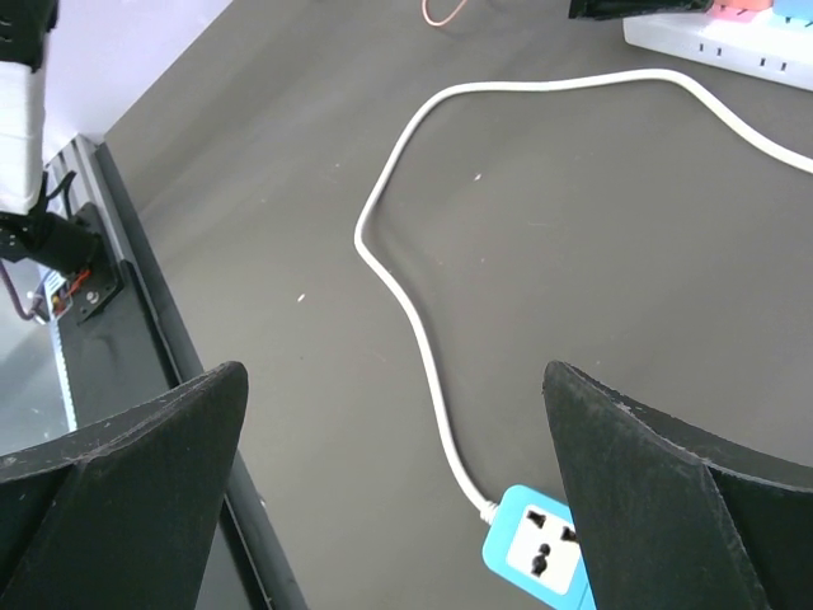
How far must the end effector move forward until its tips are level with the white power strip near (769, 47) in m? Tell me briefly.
It's 0.247 m.
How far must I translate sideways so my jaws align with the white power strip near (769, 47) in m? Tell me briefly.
That's 0.234 m to the right.
